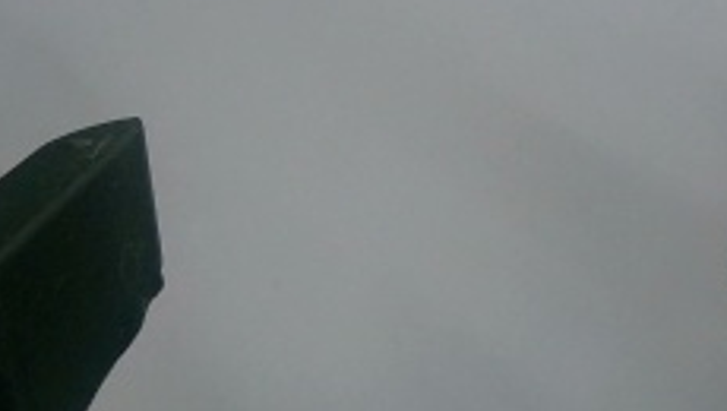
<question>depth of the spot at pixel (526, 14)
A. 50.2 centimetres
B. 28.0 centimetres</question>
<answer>B</answer>
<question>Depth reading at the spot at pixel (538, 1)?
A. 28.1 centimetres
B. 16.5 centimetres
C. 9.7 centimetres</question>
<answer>A</answer>
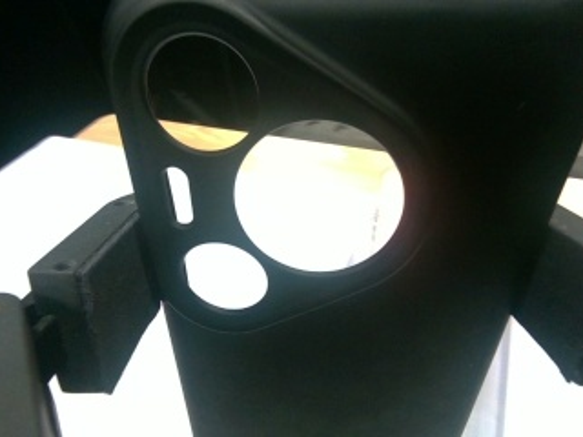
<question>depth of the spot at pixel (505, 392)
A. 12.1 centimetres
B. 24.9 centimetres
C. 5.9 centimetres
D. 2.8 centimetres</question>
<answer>B</answer>
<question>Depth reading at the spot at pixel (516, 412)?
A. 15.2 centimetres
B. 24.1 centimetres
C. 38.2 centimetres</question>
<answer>B</answer>
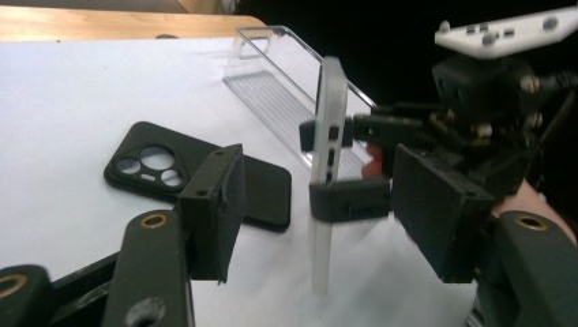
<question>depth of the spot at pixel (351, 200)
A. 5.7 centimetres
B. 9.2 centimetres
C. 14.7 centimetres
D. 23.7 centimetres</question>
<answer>C</answer>
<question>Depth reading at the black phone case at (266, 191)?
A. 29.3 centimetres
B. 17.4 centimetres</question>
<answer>A</answer>
